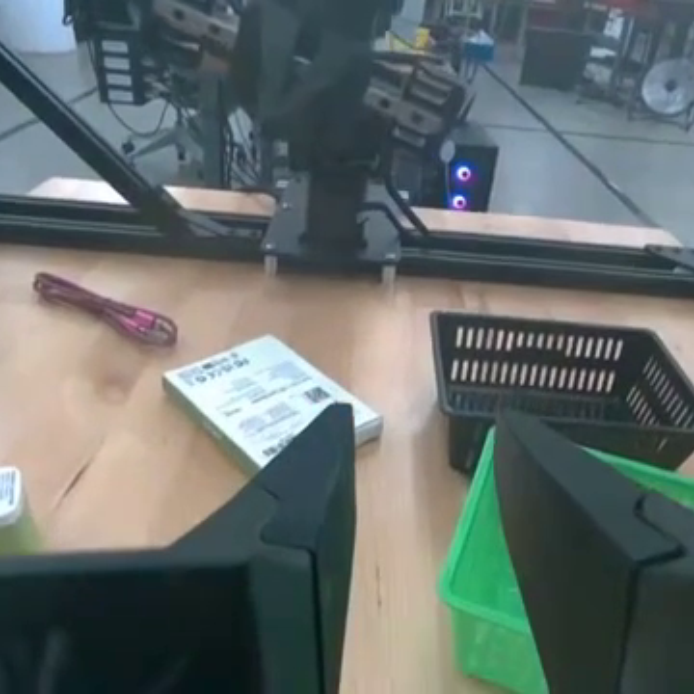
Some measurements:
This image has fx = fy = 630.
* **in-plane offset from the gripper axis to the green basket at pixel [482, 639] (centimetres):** 2.7 to the right and 13.3 down
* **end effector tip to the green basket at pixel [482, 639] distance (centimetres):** 16.2
